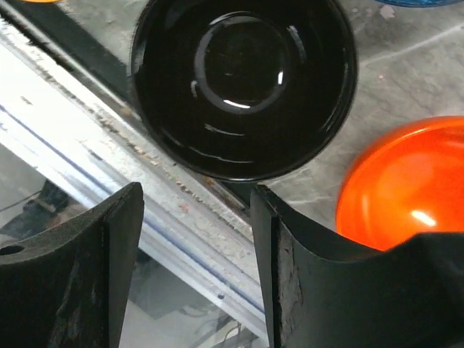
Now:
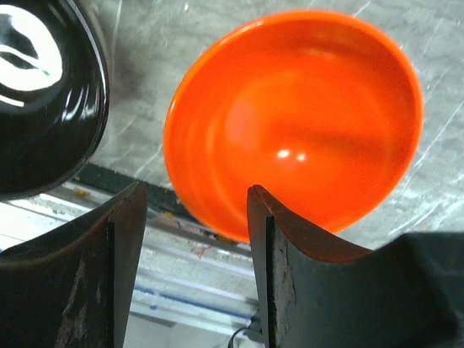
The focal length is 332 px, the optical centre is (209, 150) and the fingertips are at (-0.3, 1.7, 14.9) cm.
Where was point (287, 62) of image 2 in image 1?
[455, 151]
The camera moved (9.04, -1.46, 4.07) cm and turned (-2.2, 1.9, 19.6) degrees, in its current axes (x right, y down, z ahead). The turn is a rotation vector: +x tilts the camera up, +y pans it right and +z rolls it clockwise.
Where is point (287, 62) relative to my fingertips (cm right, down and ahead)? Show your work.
Match in image 1: (455, 151)
Lens distortion: small
Corrected for the turn = (455, 151) rotated by (2.2, -1.9, -19.6) degrees = (424, 59)
Parallax in x = 424 − 287 = 137 px
Pixels from centre = 424 − 209 = 215 px
Depth = (focal length × move right − pixels from centre × move ahead) ÷ parallax = (332 × 9.04 − 215 × 4.07) ÷ 137 = (3001.28 − 875.05) ÷ 137 = 2126.23 ÷ 137 = 15.5 cm
Right of the camera = (x − centre x) × depth ÷ focal length = (287 − 209) × 15.5 ÷ 332 = 3.6 cm
Down from the camera = (y − centre y) × depth ÷ focal length = (62 − 150) × 15.5 ÷ 332 = -4.1 cm
Offset = (right, down, depth) − fingertips = (3.6, -4.1, 15.5) − (-0.3, 1.7, 14.9) = (3.9, -5.8, 0.6) cm
Is that point where the fingertips would close? no
